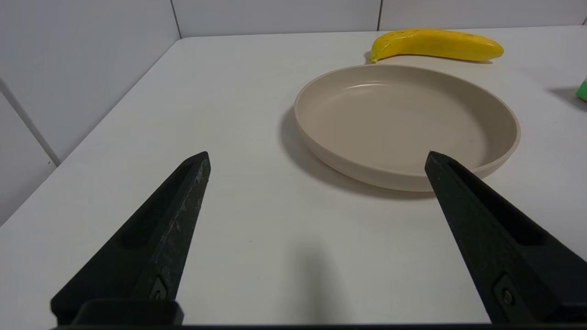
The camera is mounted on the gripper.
Length of the straight line joining the banana @ (435, 45) and the spot at pixel (341, 307)?
=> Approx. 17.2 in.
Which lies at a shorter distance from the camera: the banana @ (435, 45) or the plate @ (504, 151)?
=> The plate.
If I'm looking through this camera, how far away is the spot at pixel (370, 28)?
=> Approx. 23.4 in.
Compare the depth of the spot at pixel (440, 161) and the spot at pixel (41, 22); which is closer to the camera?
=> The spot at pixel (440, 161).
Estimate the camera's range to the spot at pixel (320, 134).
=> Approx. 12.4 in.
At what distance from the camera does the spot at pixel (341, 307) appear?
=> Approx. 7.2 in.
